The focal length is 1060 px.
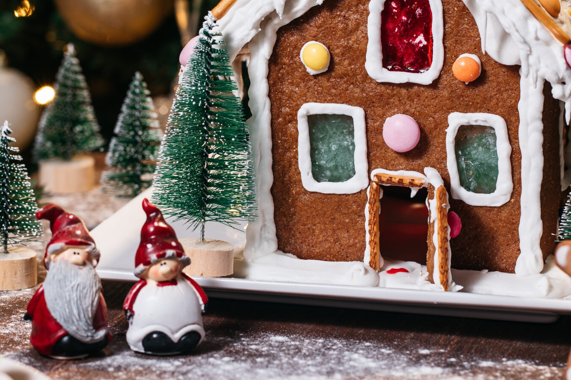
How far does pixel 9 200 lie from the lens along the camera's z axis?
1770 millimetres

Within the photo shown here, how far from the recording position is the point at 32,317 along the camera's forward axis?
1468mm

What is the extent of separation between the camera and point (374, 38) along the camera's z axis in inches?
65.9

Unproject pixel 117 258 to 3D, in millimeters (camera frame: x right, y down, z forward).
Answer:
(-276, 113, 1747)

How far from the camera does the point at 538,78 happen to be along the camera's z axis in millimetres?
1593

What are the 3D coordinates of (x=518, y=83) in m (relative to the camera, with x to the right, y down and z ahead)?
(0.36, -0.16, 1.62)

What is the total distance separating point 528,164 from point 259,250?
0.46 m

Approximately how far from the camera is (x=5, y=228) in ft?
5.81

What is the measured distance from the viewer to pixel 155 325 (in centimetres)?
147

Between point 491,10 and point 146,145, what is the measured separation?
0.90 meters

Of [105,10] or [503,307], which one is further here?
[105,10]

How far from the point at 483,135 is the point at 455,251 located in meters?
0.19

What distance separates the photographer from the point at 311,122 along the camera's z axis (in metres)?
1.74

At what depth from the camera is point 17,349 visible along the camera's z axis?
1494mm

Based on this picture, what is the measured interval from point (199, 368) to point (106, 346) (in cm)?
16

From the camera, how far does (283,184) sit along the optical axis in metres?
1.77

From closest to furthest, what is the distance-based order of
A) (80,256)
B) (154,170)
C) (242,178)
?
(80,256) → (242,178) → (154,170)

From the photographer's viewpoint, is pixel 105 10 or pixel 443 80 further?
pixel 105 10

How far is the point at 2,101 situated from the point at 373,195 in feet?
3.74

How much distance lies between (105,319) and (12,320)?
20 cm

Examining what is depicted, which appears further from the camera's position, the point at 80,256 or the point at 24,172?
the point at 24,172

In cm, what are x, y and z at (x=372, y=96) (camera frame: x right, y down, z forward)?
(14, -15, 170)

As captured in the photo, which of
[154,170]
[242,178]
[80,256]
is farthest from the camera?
[154,170]
